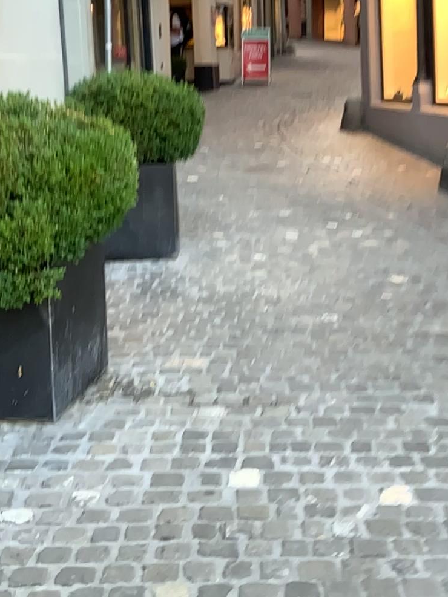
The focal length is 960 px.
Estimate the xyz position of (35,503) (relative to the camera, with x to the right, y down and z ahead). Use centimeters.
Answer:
(-53, 58, 286)

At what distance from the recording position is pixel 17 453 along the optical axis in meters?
3.20

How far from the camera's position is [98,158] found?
337cm

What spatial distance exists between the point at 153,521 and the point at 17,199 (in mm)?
1143

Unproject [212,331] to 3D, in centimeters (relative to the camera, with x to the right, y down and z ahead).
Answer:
(-5, 15, 450)

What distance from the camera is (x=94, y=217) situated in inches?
132

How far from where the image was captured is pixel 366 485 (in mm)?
2907

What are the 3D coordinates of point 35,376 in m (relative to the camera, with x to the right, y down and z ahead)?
(-0.65, 0.27, 3.43)

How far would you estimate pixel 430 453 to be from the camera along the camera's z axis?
3.12m

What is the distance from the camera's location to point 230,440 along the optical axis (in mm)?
3278

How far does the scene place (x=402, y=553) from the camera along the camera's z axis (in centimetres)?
253

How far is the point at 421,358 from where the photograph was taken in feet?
13.3

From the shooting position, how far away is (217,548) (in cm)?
259
